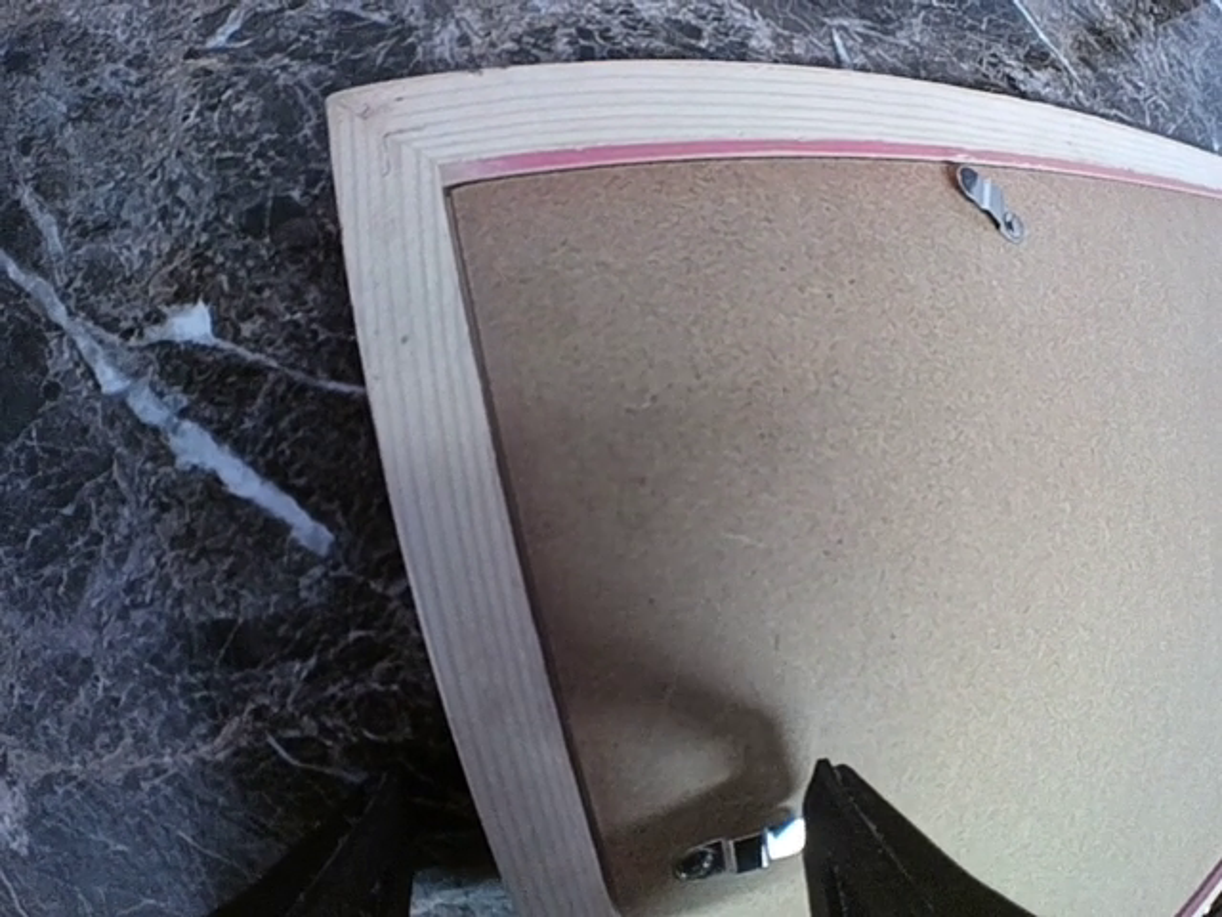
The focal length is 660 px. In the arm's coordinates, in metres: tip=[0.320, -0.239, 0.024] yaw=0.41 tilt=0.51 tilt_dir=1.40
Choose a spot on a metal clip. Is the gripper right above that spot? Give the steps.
Metal clip: at (978, 190)
Spot straight below the gripper: (607, 804)
Error right in the image ~ 0.081 m
Error up in the image ~ 0.109 m
Image right, in the arm's axes = (cos(yaw), sin(yaw)) = (cos(0.41), sin(0.41)) = (0.917, 0.399)
Image up, in the arm's axes = (-sin(yaw), cos(yaw)) = (-0.399, 0.917)
Move = error right * image right + error up * image up = 0.081 * (0.917, 0.399) + 0.109 * (-0.399, 0.917) = (0.031, 0.132) m
Goal = tip + move = (0.320, -0.239) + (0.031, 0.132) = (0.351, -0.107) m
Length of the move = sqrt(0.031**2 + 0.132**2) = 0.136 m
Lined up (within 0.02 m)? 0.136 >= 0.02, so no
